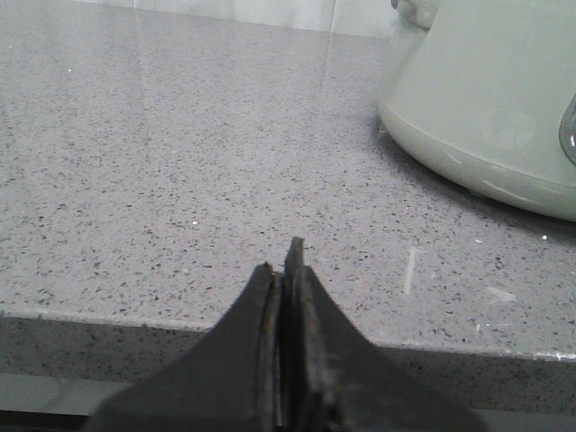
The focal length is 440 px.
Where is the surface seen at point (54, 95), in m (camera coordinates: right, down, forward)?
(-0.196, -0.084, 0.373)

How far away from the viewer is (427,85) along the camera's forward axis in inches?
10.98

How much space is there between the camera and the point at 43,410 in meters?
0.194

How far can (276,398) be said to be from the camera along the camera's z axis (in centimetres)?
10.0

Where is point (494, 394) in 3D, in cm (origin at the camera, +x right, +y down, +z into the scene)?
(8.8, 8.5, 19.1)

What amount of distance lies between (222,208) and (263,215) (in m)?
0.024

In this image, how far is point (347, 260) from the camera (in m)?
0.225

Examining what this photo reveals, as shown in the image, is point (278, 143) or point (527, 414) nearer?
point (527, 414)

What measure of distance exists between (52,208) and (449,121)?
0.759ft

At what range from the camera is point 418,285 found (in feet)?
0.704

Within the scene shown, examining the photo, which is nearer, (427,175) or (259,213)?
(259,213)

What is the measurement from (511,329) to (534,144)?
0.103 m

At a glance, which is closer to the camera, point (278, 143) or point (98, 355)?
point (98, 355)

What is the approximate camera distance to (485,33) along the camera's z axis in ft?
0.792

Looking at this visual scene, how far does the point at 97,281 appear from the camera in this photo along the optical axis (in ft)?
0.639

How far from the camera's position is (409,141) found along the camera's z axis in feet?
0.988

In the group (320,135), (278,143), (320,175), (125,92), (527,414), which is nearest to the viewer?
(527,414)

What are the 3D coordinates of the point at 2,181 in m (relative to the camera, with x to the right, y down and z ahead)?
(-0.164, -0.008, 0.254)

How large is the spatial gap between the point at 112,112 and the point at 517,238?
1.000ft

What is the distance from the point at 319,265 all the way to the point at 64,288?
0.376ft

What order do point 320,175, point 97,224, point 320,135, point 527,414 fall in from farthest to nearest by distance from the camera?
1. point 320,135
2. point 320,175
3. point 97,224
4. point 527,414

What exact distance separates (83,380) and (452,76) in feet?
0.811

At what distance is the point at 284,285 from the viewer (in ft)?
0.396
